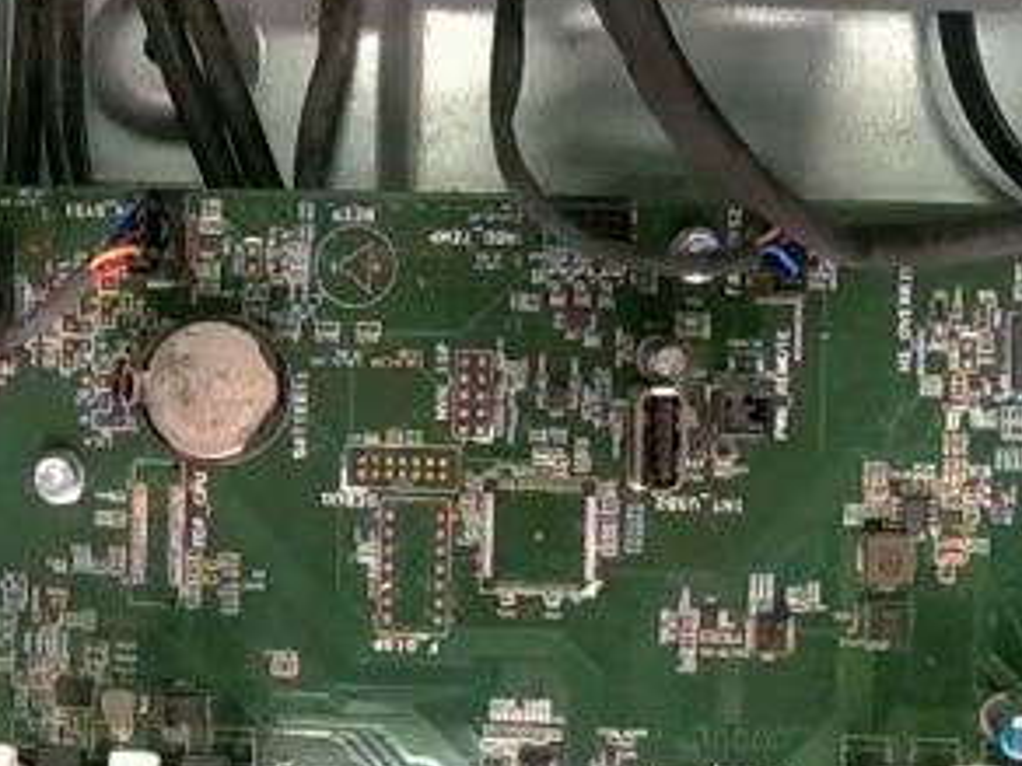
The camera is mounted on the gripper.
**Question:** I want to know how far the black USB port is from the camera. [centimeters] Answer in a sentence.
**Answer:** That's 19.3 centimeters.

